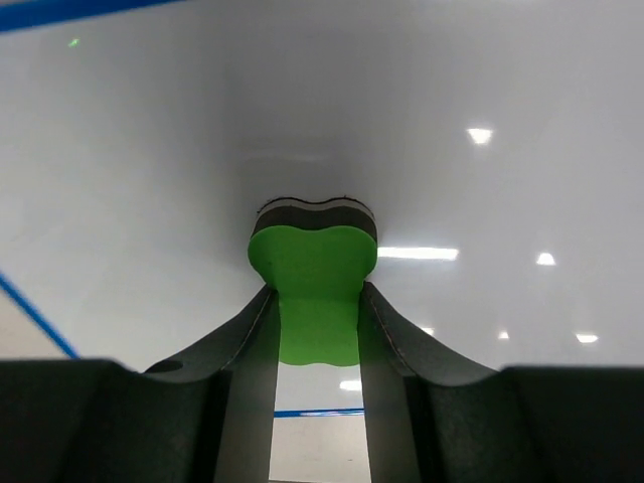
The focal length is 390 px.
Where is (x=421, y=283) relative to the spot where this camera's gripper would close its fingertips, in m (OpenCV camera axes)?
(0.040, -0.003, 0.006)

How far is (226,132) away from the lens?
117 millimetres

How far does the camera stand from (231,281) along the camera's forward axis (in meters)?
0.156

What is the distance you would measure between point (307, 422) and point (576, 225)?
18.2 centimetres

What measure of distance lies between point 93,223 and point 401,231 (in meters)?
0.111

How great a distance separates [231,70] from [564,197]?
11.1cm

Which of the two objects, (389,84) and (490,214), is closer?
(389,84)

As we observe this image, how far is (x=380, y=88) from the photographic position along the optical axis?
10.8cm

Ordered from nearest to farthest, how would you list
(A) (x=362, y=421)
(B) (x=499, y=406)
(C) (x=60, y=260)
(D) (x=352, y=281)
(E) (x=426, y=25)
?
(B) (x=499, y=406) < (E) (x=426, y=25) < (D) (x=352, y=281) < (C) (x=60, y=260) < (A) (x=362, y=421)

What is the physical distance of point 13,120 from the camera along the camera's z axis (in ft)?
0.383

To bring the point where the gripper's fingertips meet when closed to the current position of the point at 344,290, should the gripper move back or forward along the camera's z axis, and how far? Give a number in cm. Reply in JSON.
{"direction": "back", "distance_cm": 1.9}

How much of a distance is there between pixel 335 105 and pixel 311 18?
0.074ft

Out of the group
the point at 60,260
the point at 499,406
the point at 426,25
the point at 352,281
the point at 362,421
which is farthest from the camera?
the point at 362,421

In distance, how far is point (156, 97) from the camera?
4.35 inches

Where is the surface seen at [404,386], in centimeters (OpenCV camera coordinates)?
(1.3, 2.3, 6.3)

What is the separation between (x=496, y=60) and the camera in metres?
0.102

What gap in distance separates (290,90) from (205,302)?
9.6cm

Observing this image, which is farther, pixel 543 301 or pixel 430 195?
pixel 543 301

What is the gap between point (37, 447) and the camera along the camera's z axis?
31 mm

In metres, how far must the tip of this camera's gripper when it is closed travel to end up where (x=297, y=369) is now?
0.069

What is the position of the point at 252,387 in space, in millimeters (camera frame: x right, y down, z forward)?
(-15, 31, 85)

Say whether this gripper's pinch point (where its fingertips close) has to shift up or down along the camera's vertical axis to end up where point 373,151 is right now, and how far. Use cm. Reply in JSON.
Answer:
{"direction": "up", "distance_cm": 4.7}

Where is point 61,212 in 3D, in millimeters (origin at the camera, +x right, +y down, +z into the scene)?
(-93, -12, 138)

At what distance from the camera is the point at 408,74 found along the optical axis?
105 mm

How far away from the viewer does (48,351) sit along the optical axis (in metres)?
0.197

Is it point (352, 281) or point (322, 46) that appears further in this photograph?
point (352, 281)
